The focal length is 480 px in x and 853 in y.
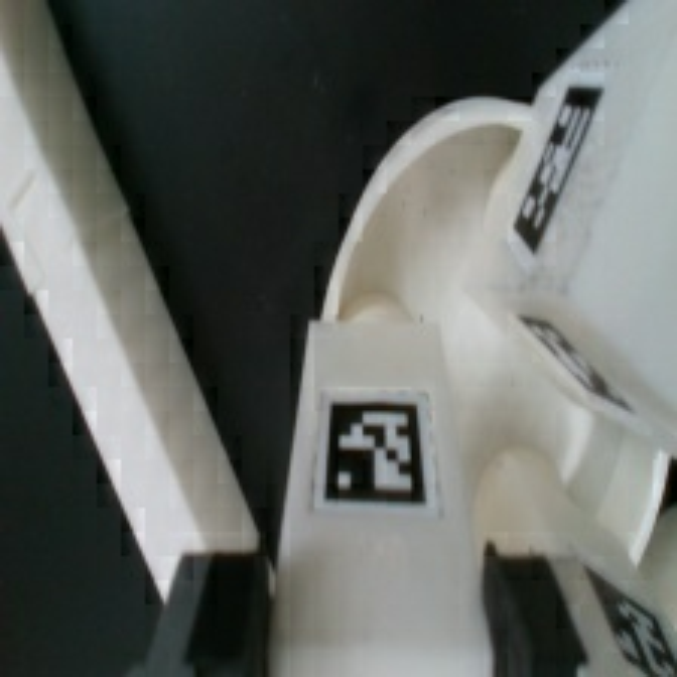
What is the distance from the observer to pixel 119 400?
0.515ft

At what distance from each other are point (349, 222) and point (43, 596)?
0.546 feet

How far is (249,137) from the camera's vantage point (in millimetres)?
171

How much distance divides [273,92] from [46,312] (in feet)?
0.279

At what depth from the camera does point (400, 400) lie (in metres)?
0.098

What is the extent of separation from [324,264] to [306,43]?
0.043m

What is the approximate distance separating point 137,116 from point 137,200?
17 millimetres

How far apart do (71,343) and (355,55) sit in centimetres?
10.8

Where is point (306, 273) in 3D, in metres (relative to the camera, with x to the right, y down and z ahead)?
(-0.013, -0.012, 0.175)

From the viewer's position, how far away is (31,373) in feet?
0.643

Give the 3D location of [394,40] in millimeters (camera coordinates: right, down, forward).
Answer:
(17, -55, 160)

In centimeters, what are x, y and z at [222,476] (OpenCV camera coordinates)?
(-4.6, 3.1, 18.2)

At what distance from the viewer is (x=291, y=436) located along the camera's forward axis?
0.185m

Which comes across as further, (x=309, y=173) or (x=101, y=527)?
(x=101, y=527)

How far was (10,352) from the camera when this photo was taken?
7.71 inches

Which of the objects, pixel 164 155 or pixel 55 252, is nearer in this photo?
pixel 55 252

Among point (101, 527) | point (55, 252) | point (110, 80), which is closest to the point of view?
point (55, 252)

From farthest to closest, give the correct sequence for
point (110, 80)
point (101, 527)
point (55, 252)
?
point (101, 527) → point (110, 80) → point (55, 252)

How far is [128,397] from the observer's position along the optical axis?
0.156m

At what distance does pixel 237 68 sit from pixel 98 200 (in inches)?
2.15

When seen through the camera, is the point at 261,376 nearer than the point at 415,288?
No

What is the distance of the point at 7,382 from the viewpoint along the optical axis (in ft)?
0.650

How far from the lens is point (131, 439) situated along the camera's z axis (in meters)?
0.158
